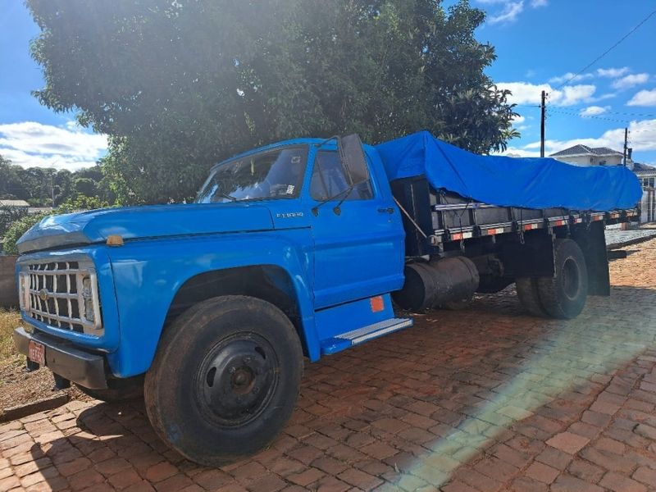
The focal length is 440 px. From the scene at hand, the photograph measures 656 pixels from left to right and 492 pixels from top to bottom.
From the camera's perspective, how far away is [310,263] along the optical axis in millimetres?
3459

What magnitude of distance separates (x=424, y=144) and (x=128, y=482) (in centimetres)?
378

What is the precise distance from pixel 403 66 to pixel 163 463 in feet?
30.6

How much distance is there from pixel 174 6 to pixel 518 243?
617cm

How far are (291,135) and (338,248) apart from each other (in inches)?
156

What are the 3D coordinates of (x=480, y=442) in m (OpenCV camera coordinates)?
(1.03, 1.33, 2.96)

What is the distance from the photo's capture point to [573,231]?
719 cm

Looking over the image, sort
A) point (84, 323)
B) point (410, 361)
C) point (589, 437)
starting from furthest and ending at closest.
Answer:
point (410, 361) → point (589, 437) → point (84, 323)

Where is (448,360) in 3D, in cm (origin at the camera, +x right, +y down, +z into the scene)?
(128, 122, 467)

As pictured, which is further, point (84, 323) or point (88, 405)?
point (88, 405)

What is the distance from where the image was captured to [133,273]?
8.09 feet

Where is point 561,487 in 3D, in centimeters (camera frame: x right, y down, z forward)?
(130, 135, 245)

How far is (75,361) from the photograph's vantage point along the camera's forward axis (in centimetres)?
253

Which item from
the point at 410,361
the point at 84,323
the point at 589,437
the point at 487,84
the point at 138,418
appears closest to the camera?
the point at 84,323

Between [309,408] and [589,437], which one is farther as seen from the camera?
[309,408]

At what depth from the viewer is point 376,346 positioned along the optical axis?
5332 mm

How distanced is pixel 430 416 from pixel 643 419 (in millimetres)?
1504

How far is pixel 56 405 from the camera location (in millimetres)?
4016

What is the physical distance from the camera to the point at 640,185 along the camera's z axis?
8102mm

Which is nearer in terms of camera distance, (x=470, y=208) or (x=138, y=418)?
(x=138, y=418)

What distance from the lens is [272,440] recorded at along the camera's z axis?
116 inches

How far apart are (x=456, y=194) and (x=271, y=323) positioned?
283cm

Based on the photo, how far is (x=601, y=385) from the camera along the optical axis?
3.80 metres
